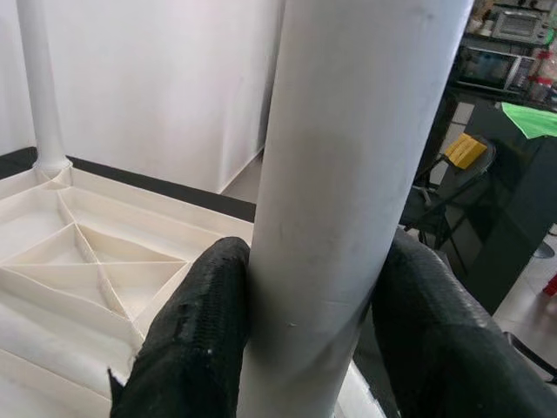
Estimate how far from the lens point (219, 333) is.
around 61 mm
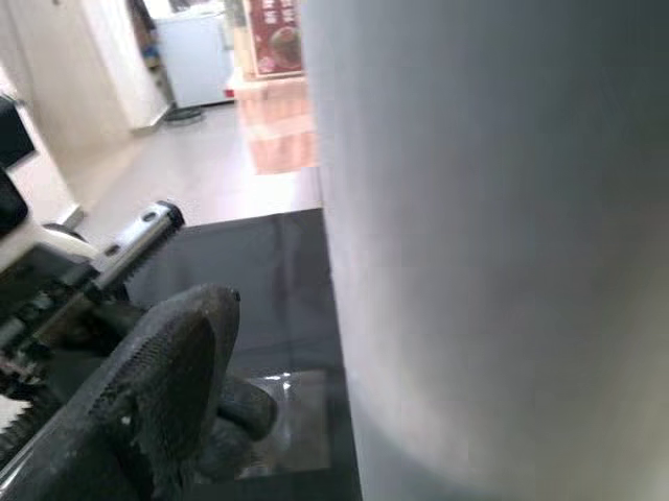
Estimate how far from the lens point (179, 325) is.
around 72 mm
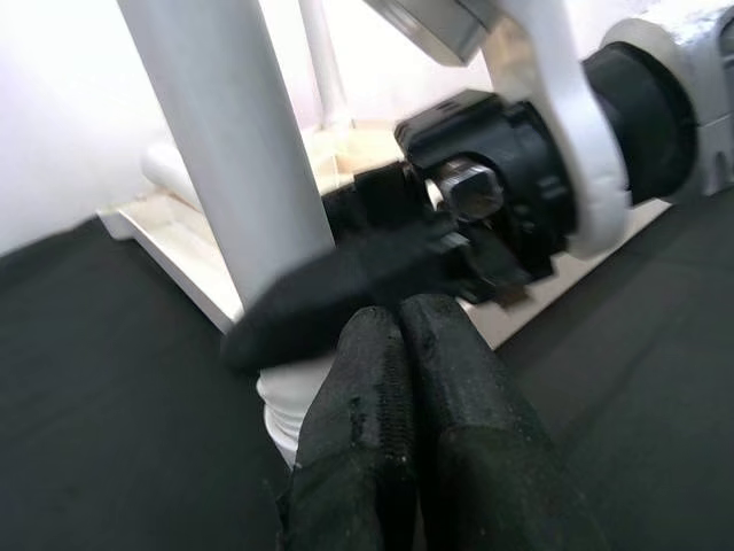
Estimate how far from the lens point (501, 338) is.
around 238 mm
